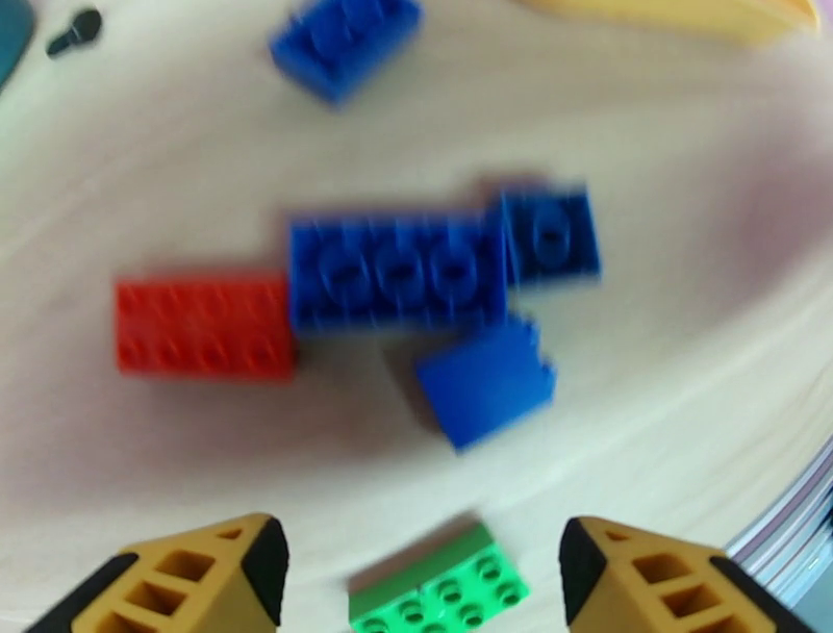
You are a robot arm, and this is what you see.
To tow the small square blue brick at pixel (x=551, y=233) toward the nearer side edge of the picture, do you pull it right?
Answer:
yes
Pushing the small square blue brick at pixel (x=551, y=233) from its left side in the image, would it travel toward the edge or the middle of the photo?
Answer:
the edge
